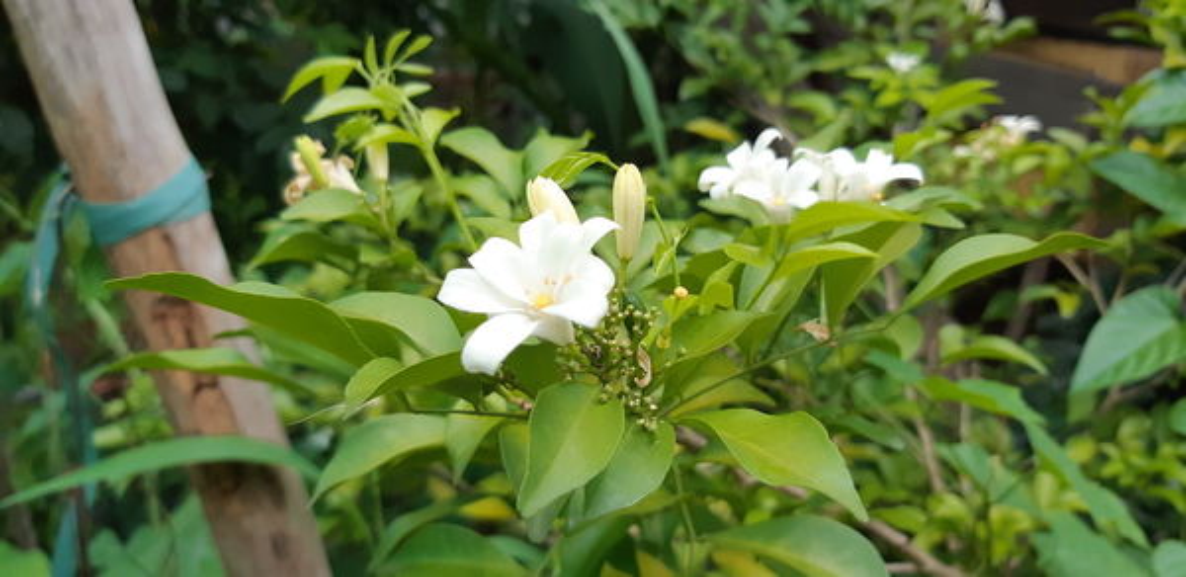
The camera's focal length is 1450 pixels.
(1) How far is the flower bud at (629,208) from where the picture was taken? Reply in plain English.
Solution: The distance between the lens and the flower bud at (629,208) is 39.4 cm.
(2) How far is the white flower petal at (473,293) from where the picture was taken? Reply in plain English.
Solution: The distance between the lens and the white flower petal at (473,293) is 35.6 cm.
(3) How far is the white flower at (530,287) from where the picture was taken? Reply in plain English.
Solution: The distance between the lens and the white flower at (530,287) is 36.0 cm.
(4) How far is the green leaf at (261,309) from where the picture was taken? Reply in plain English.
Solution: The distance between the lens and the green leaf at (261,309) is 36.8 cm.
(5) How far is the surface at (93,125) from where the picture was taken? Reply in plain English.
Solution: The distance between the lens and the surface at (93,125) is 49.2 cm.
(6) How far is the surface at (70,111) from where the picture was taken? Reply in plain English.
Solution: The distance between the lens and the surface at (70,111) is 49.1 cm.
